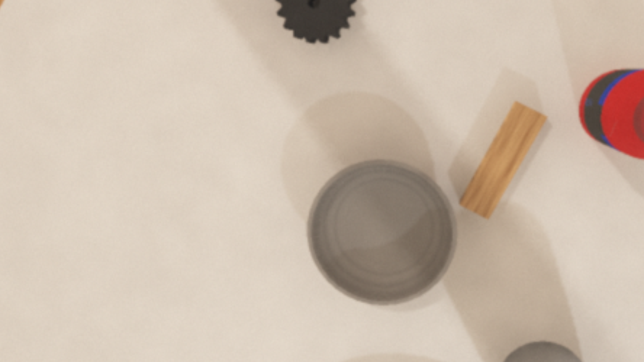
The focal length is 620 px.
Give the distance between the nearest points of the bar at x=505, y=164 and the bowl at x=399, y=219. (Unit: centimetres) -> 0.8
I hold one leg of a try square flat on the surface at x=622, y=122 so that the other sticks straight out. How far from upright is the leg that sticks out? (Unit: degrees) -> 63
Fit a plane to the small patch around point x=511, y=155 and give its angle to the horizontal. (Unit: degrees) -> 0
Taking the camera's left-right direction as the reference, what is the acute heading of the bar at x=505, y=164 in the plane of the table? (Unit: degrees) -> 65
